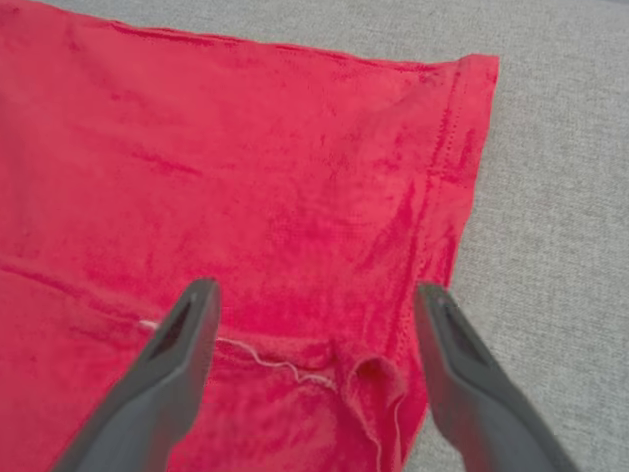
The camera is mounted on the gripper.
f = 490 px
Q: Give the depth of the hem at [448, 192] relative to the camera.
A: 7.5 inches
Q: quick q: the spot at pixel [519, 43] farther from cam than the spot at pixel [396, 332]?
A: Yes
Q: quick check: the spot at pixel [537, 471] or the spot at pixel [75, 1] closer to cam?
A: The spot at pixel [537, 471]
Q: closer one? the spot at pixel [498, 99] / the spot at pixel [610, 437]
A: The spot at pixel [610, 437]
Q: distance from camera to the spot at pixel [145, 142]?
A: 8.3 inches
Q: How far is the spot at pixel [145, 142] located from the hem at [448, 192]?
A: 5.0 inches
